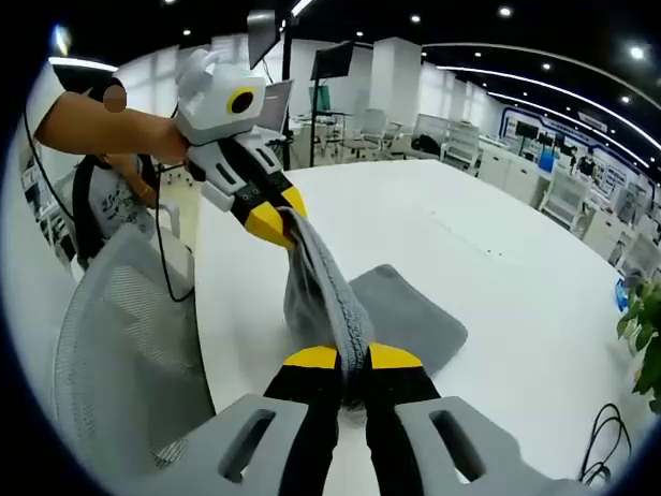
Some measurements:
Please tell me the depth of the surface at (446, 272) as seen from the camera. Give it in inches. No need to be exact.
15 in
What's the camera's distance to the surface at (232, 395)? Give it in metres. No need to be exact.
0.21 m
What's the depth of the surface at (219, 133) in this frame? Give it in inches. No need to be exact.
7 in
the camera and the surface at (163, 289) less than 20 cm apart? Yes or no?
no
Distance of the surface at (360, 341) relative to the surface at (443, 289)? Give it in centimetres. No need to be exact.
31 cm
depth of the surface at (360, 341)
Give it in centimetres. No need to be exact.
11 cm
